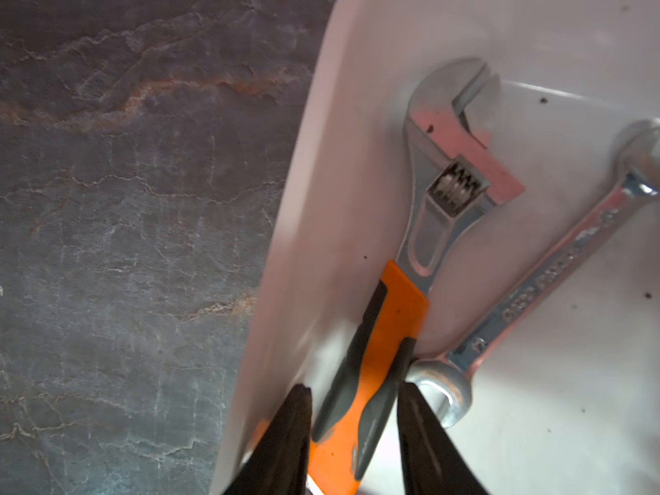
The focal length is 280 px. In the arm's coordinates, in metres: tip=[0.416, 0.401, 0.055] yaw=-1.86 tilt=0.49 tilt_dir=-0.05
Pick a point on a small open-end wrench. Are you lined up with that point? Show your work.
Small open-end wrench: pixel (650, 179)
Spot straight below the gripper: (358, 374)
Gap right in the image ≈ 0.112 m
Gap up in the image ≈ 0.075 m
Image right, in the arm's axes = (cos(yaw), sin(yaw)) = (cos(-1.86), sin(-1.86)) = (-0.285, -0.958)
Image up, in the arm's axes = (-sin(yaw), cos(yaw)) = (0.958, -0.285)
Move = gap right × image right + gap up × image up = 0.112 × (-0.285, -0.958) + 0.075 × (0.958, -0.285) = (0.040, -0.129) m
Target = tip + move = (0.416, 0.401) + (0.040, -0.129) = (0.456, 0.272) m
Length of the move = √(0.040² + (-0.129)²) = 0.135 m
Lined up (within 0.02 m)? 0.135 ≥ 0.02, so no
